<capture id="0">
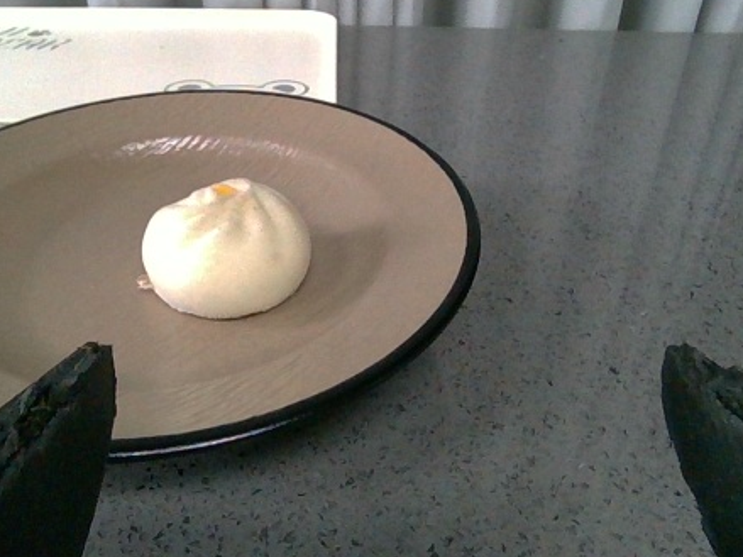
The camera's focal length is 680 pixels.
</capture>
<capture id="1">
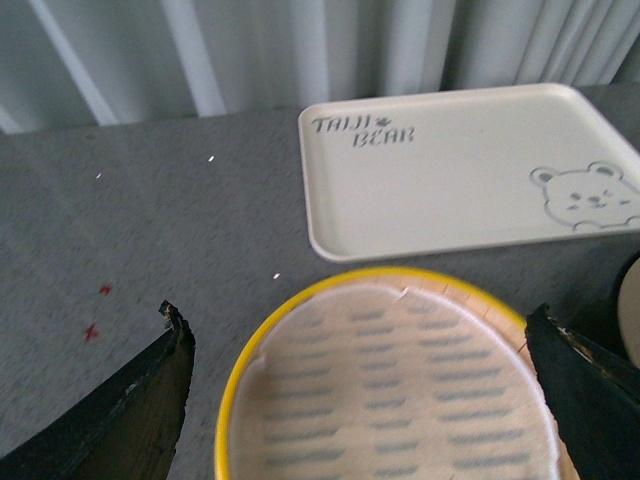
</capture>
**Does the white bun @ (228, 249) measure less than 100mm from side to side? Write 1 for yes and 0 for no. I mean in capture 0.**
1

